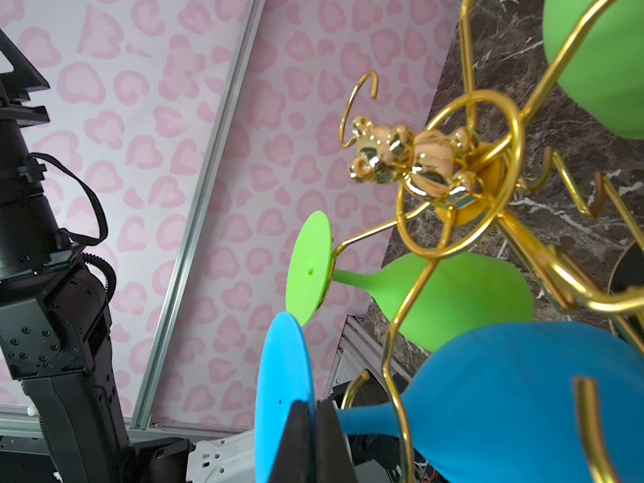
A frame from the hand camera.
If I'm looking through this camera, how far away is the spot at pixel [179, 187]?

about 616 millimetres

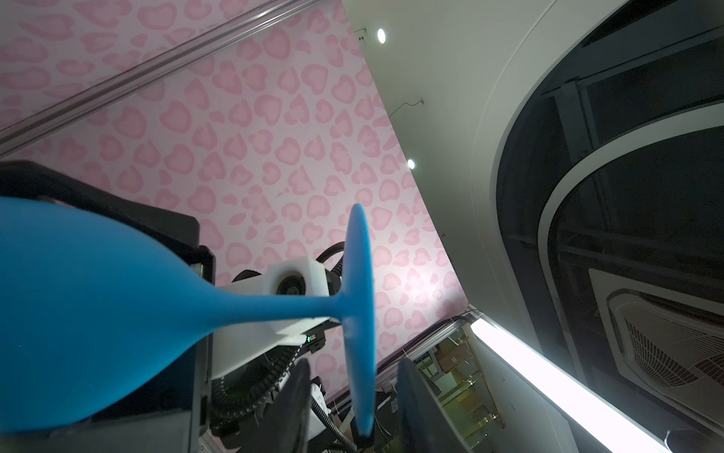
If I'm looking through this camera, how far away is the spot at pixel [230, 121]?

about 677 millimetres

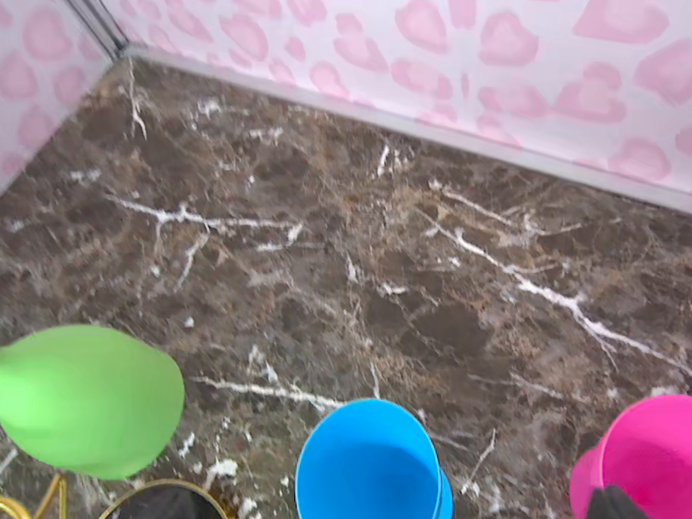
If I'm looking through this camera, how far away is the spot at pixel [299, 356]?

about 511 millimetres

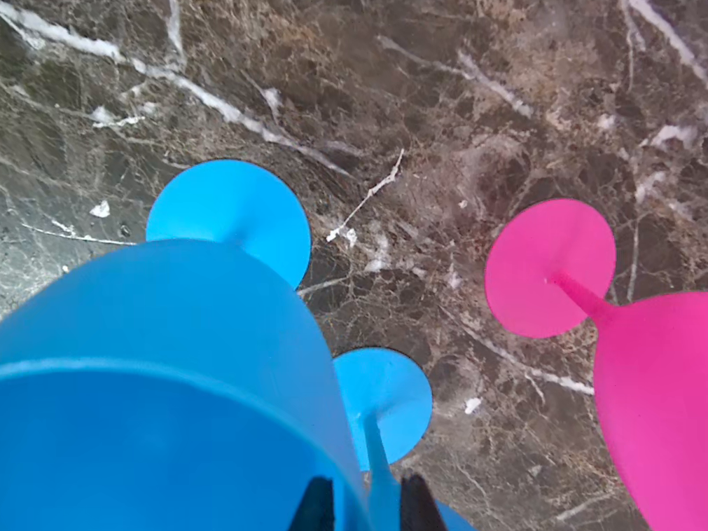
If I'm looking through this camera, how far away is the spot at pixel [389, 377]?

about 261 millimetres

